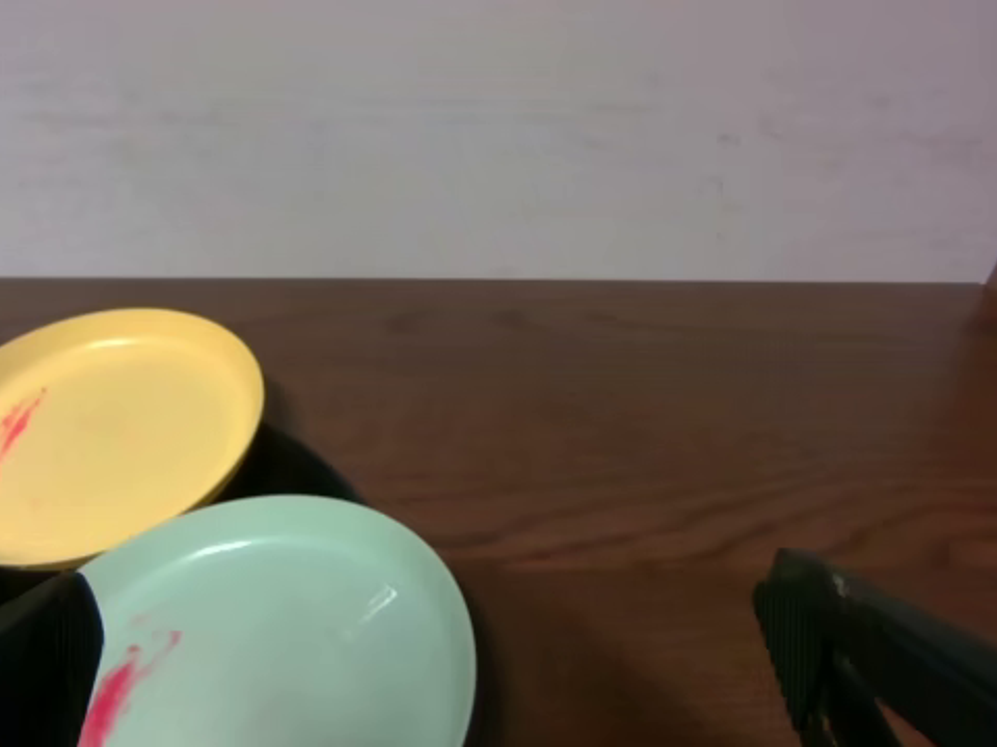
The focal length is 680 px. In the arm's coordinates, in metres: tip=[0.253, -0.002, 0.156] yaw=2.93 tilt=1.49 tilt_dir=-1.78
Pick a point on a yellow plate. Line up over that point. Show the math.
Yellow plate: at (86, 436)
Where the gripper would land: below the image
Offset right in the image: about -0.178 m
Offset up in the image: about 0.236 m
Image right, in the arm's axes = (cos(yaw), sin(yaw)) = (cos(2.93), sin(2.93)) = (-0.978, 0.210)
Image up, in the arm's axes = (-sin(yaw), cos(yaw)) = (-0.210, -0.978)
Move = offset right * image right + offset up * image up = -0.178 * (-0.978, 0.210) + 0.236 * (-0.210, -0.978) = (0.125, -0.268) m
Target = tip + move = (0.253, -0.002) + (0.125, -0.268) = (0.378, -0.270) m
Length of the move = sqrt(0.125^2 + (-0.268)^2) = 0.296 m
Lined up before the move (within 0.02 m)? 0.296 >= 0.02, so no
